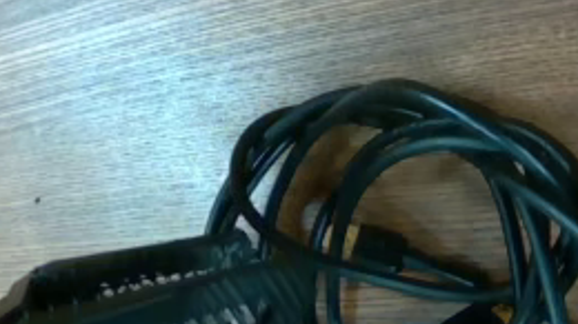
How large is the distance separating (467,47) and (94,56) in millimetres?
179

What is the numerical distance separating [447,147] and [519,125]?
2.4cm

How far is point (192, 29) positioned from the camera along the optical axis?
321 mm

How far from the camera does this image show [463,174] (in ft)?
0.88

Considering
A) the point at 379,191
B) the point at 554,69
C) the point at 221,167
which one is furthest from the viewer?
the point at 221,167

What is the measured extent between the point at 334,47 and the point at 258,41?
0.04 meters

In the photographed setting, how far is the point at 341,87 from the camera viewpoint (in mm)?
289

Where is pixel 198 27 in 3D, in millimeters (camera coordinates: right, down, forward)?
(-39, -58, 319)

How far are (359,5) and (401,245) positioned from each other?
0.309ft

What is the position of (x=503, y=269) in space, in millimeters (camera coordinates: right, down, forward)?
(79, 40, 264)

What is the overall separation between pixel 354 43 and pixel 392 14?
0.02 meters

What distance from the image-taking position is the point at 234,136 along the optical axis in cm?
31.4

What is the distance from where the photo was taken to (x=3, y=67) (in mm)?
377

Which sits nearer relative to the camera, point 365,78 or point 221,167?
point 365,78

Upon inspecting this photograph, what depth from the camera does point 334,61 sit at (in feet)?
0.95

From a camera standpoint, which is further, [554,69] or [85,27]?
[85,27]

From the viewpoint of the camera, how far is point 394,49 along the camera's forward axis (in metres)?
0.28

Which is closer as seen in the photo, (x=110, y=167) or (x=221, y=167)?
(x=221, y=167)

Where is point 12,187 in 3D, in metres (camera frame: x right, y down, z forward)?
(-0.146, 0.014, 0.381)

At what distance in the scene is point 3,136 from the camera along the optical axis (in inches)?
15.01

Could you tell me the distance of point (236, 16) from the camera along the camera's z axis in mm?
309

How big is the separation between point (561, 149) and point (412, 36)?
2.89 inches

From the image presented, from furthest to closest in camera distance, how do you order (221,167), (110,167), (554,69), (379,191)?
(110,167) → (221,167) → (379,191) → (554,69)
